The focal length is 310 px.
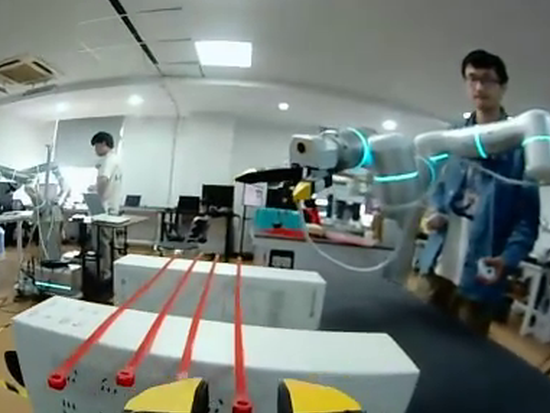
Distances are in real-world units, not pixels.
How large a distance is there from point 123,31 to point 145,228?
10.934ft

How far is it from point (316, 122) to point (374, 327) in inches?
194.62

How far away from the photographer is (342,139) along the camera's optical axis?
66.7 cm

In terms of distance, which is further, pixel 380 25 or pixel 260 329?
pixel 380 25

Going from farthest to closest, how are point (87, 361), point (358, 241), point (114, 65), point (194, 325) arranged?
point (114, 65) > point (358, 241) > point (194, 325) > point (87, 361)

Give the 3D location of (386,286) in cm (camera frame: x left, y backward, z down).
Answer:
(-33.9, -85.6, 23.1)

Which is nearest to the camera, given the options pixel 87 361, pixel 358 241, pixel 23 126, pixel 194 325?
pixel 87 361

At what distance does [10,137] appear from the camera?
12.439 ft

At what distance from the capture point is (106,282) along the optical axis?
2.65 m

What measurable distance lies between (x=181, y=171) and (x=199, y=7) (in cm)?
330.5

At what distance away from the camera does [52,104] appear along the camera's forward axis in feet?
12.81

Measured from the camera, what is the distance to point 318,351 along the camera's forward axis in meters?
0.17

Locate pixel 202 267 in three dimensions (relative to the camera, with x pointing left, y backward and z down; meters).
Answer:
(0.094, -0.384, 0.079)

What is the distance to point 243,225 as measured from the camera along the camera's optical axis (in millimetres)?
4687

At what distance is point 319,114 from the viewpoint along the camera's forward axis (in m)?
4.80

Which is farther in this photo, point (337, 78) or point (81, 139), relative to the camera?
point (81, 139)

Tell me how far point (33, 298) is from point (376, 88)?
15.038ft

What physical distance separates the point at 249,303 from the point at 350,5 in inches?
100.57

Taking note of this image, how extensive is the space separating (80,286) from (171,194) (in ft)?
10.08

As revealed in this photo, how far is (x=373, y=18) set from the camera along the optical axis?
7.168 feet

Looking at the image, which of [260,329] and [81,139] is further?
[81,139]

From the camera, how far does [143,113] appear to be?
499.9 cm

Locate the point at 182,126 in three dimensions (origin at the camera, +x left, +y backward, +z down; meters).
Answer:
(1.599, -5.143, -1.460)
